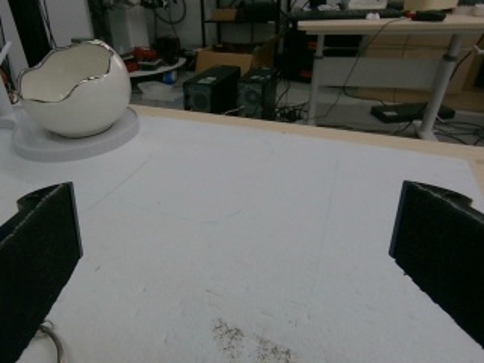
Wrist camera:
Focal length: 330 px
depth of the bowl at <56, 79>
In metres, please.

0.445 m

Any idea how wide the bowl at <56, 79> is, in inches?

5.0 in

